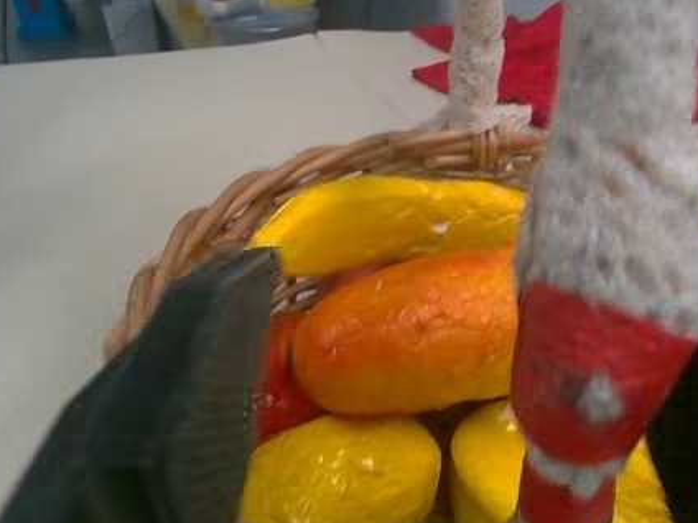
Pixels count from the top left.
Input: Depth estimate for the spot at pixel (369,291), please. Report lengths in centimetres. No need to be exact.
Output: 19 cm.
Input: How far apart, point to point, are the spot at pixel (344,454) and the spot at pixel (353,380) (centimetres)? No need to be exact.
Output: I get 2 cm.
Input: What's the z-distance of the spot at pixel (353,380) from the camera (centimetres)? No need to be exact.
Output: It's roughly 18 cm from the lens.
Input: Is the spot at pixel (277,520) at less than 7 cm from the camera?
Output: no
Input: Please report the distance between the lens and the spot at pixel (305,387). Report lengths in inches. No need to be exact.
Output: Roughly 8 in from the viewpoint.
